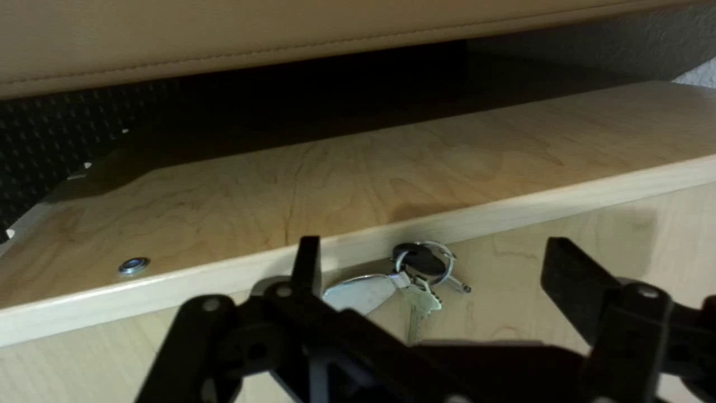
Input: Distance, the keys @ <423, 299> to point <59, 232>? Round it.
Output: 8 in
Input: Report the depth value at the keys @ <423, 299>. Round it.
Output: 9 in
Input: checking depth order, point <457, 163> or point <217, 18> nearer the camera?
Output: Point <217, 18>
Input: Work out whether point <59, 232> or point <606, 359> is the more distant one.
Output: Point <59, 232>
